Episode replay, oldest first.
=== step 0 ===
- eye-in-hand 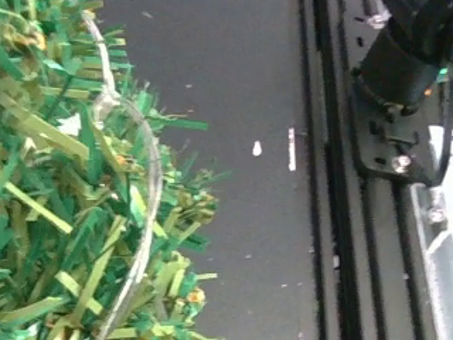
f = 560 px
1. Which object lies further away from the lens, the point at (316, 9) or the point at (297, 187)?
The point at (316, 9).
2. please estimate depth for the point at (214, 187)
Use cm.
Approximately 40.9 centimeters.
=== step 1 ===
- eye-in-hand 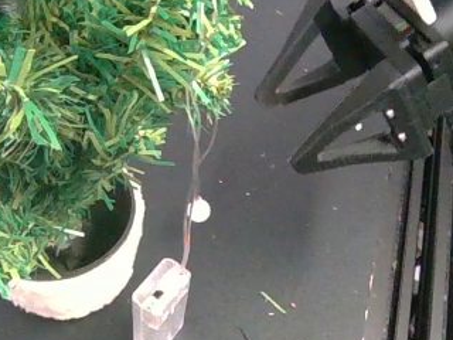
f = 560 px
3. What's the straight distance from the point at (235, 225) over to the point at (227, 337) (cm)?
Approximately 8.9 centimeters.
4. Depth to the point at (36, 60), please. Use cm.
Approximately 18.1 centimeters.
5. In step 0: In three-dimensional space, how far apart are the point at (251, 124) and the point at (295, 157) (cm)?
Approximately 4.5 centimeters.
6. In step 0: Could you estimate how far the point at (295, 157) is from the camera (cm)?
Approximately 44.8 centimeters.
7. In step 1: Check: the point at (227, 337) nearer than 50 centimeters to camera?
Yep.
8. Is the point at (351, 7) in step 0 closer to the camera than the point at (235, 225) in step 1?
Nope.
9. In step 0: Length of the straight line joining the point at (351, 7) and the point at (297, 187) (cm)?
Approximately 24.5 centimeters.
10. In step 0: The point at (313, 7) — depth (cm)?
Approximately 58.1 centimeters.
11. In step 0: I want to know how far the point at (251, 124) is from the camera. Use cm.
Approximately 45.8 centimeters.
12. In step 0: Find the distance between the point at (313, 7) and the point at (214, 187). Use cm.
Approximately 26.5 centimeters.
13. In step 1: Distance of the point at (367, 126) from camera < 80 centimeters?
Yep.
